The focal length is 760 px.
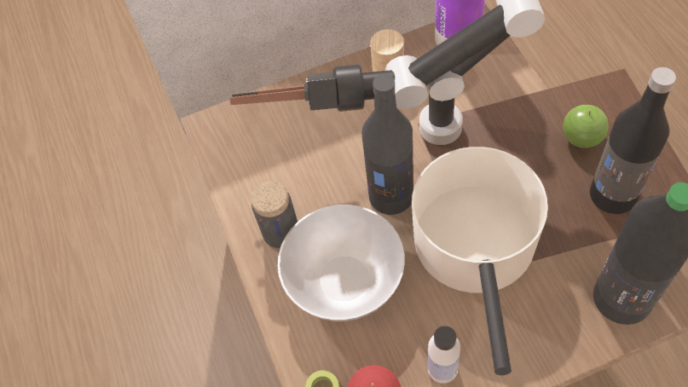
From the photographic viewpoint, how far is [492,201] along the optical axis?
1263 mm

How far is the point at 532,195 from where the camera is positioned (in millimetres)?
1191

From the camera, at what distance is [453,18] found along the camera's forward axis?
135.7 cm

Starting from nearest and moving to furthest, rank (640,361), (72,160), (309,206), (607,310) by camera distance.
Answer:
1. (607,310)
2. (309,206)
3. (640,361)
4. (72,160)

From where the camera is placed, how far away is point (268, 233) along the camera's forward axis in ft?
3.971

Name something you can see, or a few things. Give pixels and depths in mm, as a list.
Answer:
- jar (273,212): 1158 mm
- bottle (648,255): 958 mm
- bowl (341,262): 1231 mm

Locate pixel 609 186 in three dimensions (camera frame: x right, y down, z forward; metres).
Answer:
(0.411, -0.011, 1.183)

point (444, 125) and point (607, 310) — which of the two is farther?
point (444, 125)

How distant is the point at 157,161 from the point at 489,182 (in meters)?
1.217

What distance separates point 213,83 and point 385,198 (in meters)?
0.524

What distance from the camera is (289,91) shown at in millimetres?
1168

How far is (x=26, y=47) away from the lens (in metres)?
2.471

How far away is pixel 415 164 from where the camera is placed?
4.332 ft

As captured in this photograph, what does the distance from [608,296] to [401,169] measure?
353 millimetres

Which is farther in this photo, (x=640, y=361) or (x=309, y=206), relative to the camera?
(x=640, y=361)

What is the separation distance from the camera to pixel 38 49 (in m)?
2.460

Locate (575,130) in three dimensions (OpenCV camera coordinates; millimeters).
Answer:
(382, -104, 1263)

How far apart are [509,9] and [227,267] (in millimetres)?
1147
